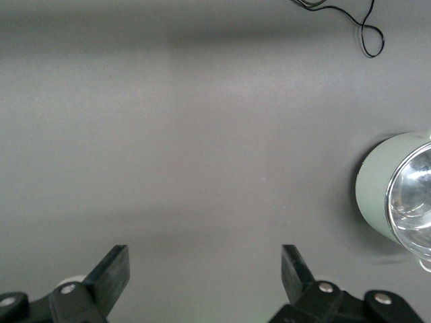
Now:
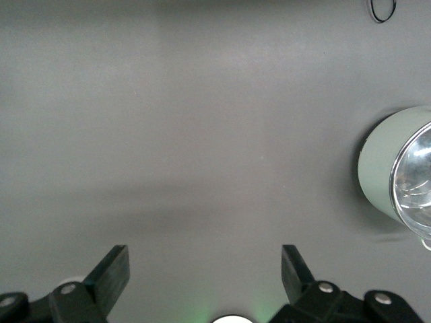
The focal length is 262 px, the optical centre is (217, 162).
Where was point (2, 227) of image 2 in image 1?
[10, 242]
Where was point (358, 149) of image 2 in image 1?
[355, 172]
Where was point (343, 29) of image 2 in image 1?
[337, 62]
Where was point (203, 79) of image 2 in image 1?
[210, 105]
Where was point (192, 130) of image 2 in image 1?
[198, 152]
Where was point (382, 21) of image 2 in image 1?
[372, 56]
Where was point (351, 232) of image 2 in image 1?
[351, 253]
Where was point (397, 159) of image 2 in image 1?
[391, 181]
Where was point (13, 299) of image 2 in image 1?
on the gripper
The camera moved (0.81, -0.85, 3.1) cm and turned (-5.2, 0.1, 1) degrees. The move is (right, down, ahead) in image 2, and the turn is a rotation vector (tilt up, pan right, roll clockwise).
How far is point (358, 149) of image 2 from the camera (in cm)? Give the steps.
Match in image 1: (355, 172)
Lens distortion: small
Corrected for the turn = (355, 172) rotated by (5.2, -0.1, -1) degrees = (355, 146)
Parallax in x = 355 - 358 = -3 px, too small to triangulate
Estimated depth ≈ 58.4 cm
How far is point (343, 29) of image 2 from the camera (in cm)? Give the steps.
Match in image 1: (337, 62)
Lens distortion: small
Corrected for the turn = (337, 62) rotated by (5.2, -0.1, -1) degrees = (339, 32)
Parallax in x = 339 - 343 = -4 px, too small to triangulate
Estimated depth ≈ 52.8 cm
